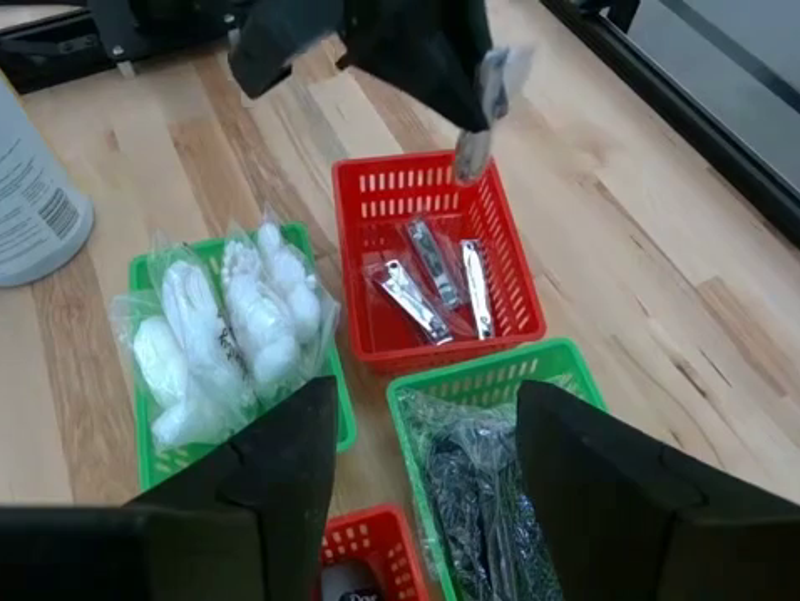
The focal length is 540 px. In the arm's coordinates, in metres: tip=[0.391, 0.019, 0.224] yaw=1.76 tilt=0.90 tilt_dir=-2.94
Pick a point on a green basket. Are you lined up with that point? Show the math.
Green basket: at (481, 382)
Where the gripper would land, going straight down: (404, 532)
Gap right in the picture ≈ 0.047 m
Gap up in the picture ≈ 0.084 m
Picture right, in the arm's axes = (cos(yaw), sin(yaw)) = (cos(1.76), sin(1.76)) = (-0.188, 0.982)
Picture up, in the arm's axes = (-sin(yaw), cos(yaw)) = (-0.982, -0.188)
Move = gap right × picture right + gap up × picture up = 0.047 × (-0.188, 0.982) + 0.084 × (-0.982, -0.188) = (-0.091, 0.030) m
Target = tip + move = (0.391, 0.019) + (-0.091, 0.030) = (0.300, 0.049) m
Length of the move = √((-0.091)² + 0.030²) = 0.096 m
Lined up (within 0.02 m)? 0.096 ≥ 0.02, so no
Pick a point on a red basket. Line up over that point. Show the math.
Red basket: at (392, 190)
Where the gripper would land, going straight down: (404, 532)
Gap right in the picture ≈ -0.003 m
Gap up in the picture ≈ 0.240 m
Picture right, in the arm's axes = (cos(yaw), sin(yaw)) = (cos(1.76), sin(1.76)) = (-0.188, 0.982)
Picture up, in the arm's axes = (-sin(yaw), cos(yaw)) = (-0.982, -0.188)
Move = gap right × picture right + gap up × picture up = -0.003 × (-0.188, 0.982) + 0.240 × (-0.982, -0.188) = (-0.235, -0.048) m
Target = tip + move = (0.391, 0.019) + (-0.235, -0.048) = (0.156, -0.029) m
Length of the move = √((-0.235)² + (-0.048)²) = 0.240 m
Lined up already (within 0.02 m)? 0.240 ≥ 0.02, so no
